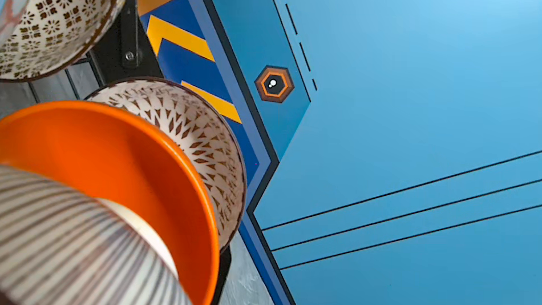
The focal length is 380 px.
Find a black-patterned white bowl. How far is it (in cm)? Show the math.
Location: (157, 99)
Edge pixels: (129, 79), (243, 206)
Span in pixels = sqrt((243 - 129)**2 + (206 - 79)**2) = 171 px
True span ~ 9.2 cm
Distance from the camera = focal length * true span / span in pixels = 380 * 9.2 / 171 = 20.4 cm
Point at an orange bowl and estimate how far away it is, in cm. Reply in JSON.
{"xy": [92, 132], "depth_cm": 16.7}
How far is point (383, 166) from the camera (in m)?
0.493
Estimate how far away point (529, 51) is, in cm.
41.2
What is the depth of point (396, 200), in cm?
50.9
